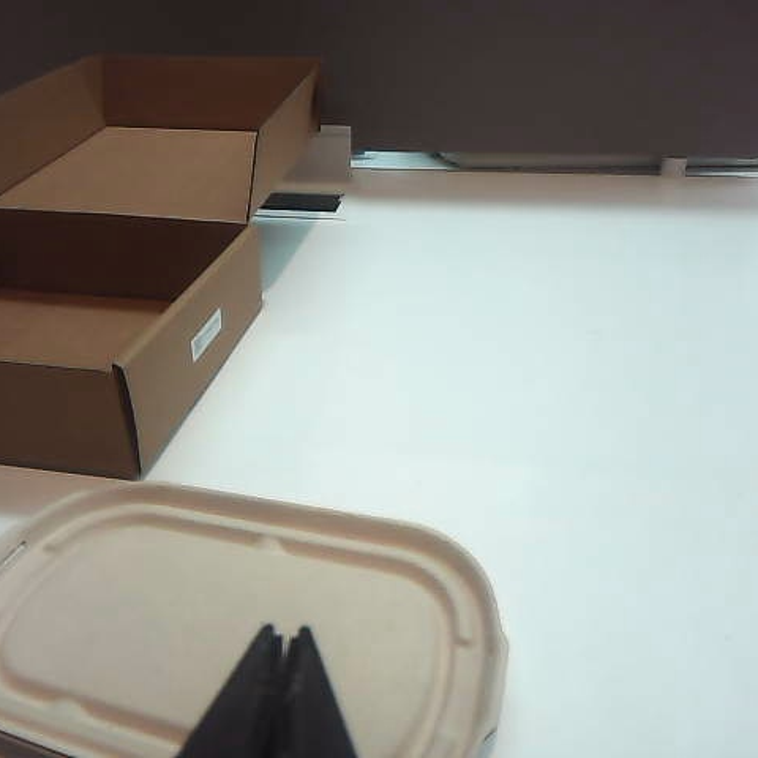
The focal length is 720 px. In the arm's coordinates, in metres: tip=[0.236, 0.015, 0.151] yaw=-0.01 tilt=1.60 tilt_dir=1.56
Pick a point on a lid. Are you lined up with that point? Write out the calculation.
Lid: pixel (90, 635)
Spot straight below the gripper: below the picture
Gap right in the picture ≈ -0.092 m
Gap up in the picture ≈ 0.120 m
Picture right, in the arm's axes = (cos(yaw), sin(yaw)) = (cos(-0.01), sin(-0.01)) = (1.000, -0.010)
Picture up, in the arm's axes = (-sin(yaw), cos(yaw)) = (0.010, 1.000)
Move = gap right · picture right + gap up · picture up = -0.092 · (1.000, -0.010) + 0.120 · (0.010, 1.000) = (-0.091, 0.121) m
Target = tip + move = (0.236, 0.015) + (-0.091, 0.121) = (0.145, 0.136) m
Distance to move = √((-0.091)² + 0.121²) = 0.151 m
Lined up (within 0.02 m)? 0.151 ≥ 0.02, so no
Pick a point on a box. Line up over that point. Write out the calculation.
Box: pixel (49, 330)
Spot straight below the gripper: below the picture
Gap right in the picture ≈ -0.197 m
Gap up in the picture ≈ 0.356 m
Picture right, in the arm's axes = (cos(yaw), sin(yaw)) = (cos(-0.01), sin(-0.01)) = (1.000, -0.010)
Picture up, in the arm's axes = (-sin(yaw), cos(yaw)) = (0.010, 1.000)
Move = gap right · picture right + gap up · picture up = -0.197 · (1.000, -0.010) + 0.356 · (0.010, 1.000) = (-0.193, 0.358) m
Target = tip + move = (0.236, 0.015) + (-0.193, 0.358) = (0.043, 0.373) m
Distance to move = √((-0.193)² + 0.358²) = 0.407 m
Already lined up (within 0.02 m)? 0.407 ≥ 0.02, so no
